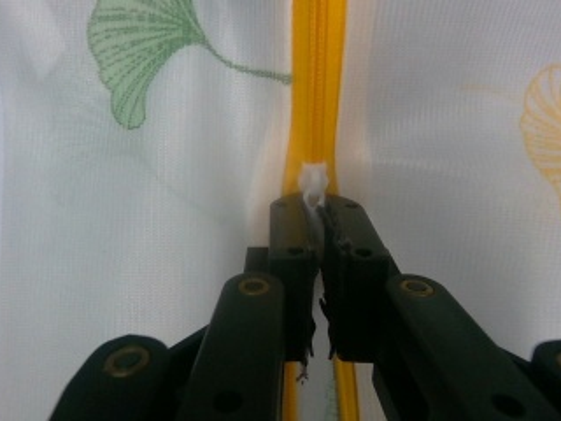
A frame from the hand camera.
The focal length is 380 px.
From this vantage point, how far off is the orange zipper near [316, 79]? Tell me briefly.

Around 9.7 cm.

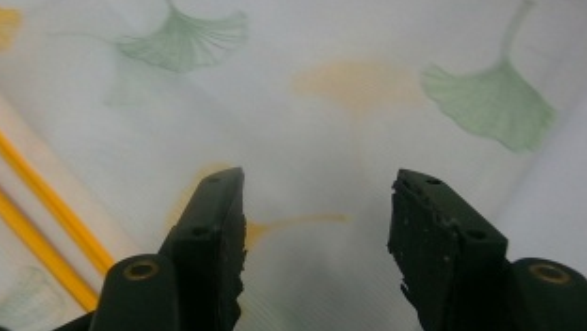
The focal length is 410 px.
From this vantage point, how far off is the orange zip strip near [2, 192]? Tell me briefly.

Around 15.1 cm.

